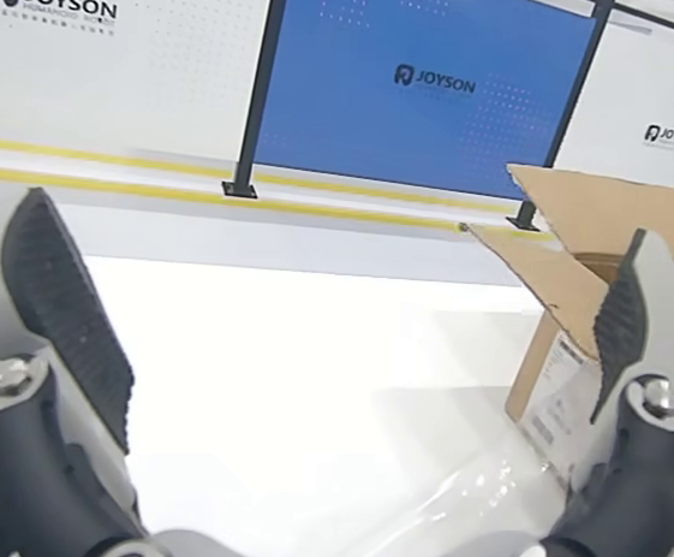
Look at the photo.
- What's the distance from my viewpoint to the fence seen at <423, 87>? In centimeters, please.
- The depth is 239 cm.
- the camera and the point at <213, 22> more than 300 cm apart? (yes/no)
- No
- Depth of the point at <417, 39> from the viewer? In centimeters, please.
- The depth is 228 cm.
- I want to know how far the point at <553, 489> is from the camera. In centimeters, please.
- Approximately 46 cm.
- How far away from the viewer does the point at <138, 135> sit? In centimeters, please.
- Close to 220 cm.
- Find the depth of the point at <430, 211>. In centimeters, please.
- 271 cm or so.
- Where along the depth axis is the point at <570, 41>, counting from the camera? In centimeters, please.
- I'd say 246 cm.
- Is the separation between the point at <567, 55> and the camera under 110 cm? (yes/no)
- No
